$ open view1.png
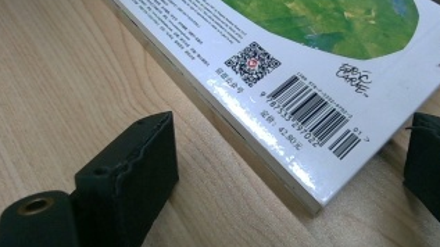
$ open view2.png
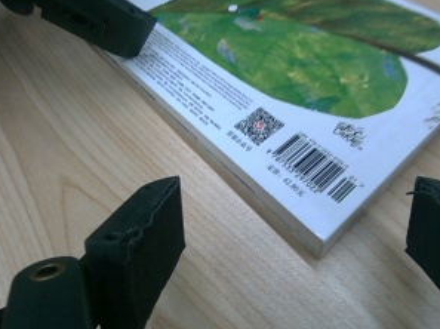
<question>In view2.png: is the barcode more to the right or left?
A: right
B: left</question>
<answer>A</answer>
